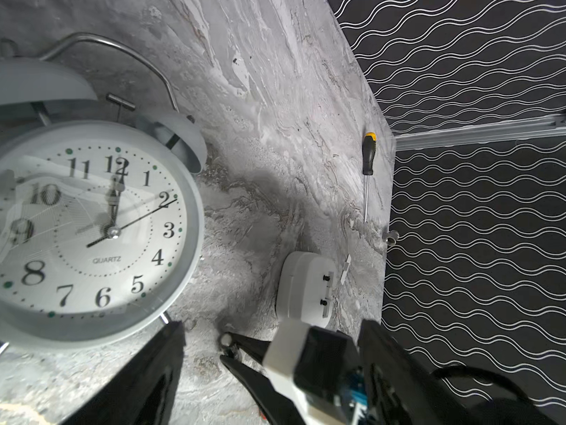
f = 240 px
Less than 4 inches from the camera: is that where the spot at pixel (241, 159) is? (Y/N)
N
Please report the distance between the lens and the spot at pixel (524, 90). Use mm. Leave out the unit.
556
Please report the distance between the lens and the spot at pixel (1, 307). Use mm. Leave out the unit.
91
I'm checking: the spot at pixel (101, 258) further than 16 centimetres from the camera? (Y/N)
N
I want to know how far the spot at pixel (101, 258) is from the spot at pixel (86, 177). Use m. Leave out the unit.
0.039
